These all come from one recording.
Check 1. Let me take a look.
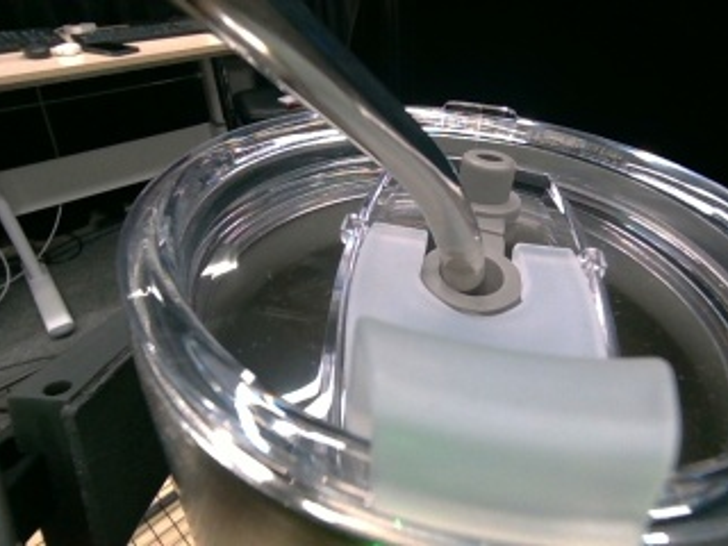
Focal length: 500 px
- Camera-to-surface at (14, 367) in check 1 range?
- 1.47 metres.
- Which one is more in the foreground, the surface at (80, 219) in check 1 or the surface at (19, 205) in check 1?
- The surface at (19, 205) in check 1.
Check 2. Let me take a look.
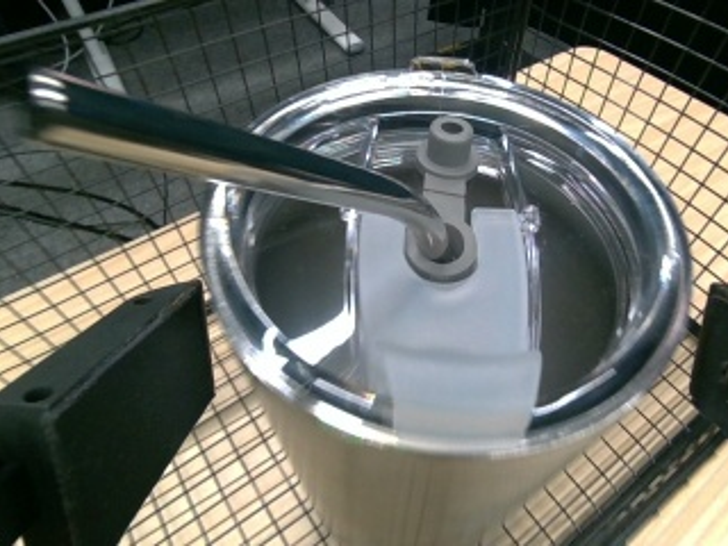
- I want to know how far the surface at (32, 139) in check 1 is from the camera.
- 1.73 metres.
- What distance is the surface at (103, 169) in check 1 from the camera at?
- 1.87 metres.
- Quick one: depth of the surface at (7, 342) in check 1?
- 1.56 metres.
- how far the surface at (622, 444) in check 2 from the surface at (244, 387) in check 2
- 0.20 metres.
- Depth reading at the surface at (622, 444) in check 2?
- 0.24 metres.
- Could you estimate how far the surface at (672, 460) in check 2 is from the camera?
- 0.23 metres.
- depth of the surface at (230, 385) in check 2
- 0.28 metres.
